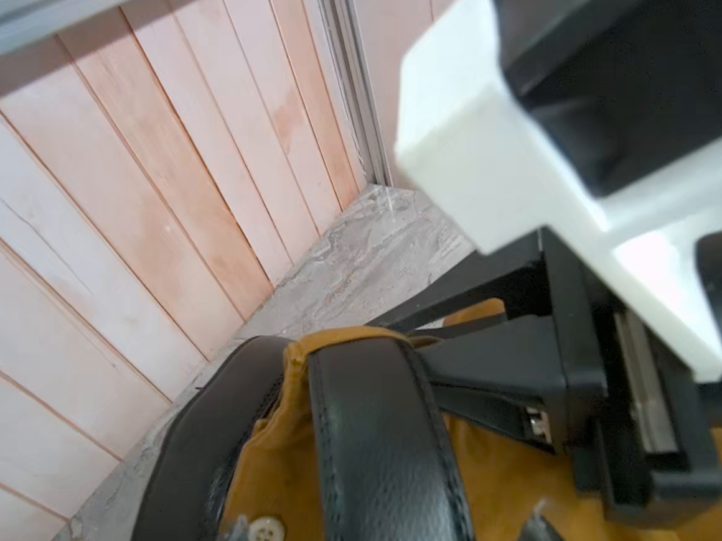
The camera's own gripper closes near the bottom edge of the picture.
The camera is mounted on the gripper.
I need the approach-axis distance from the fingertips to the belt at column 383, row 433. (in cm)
The axial distance from the jaws to the belt at column 383, row 433 is 1.8 cm.
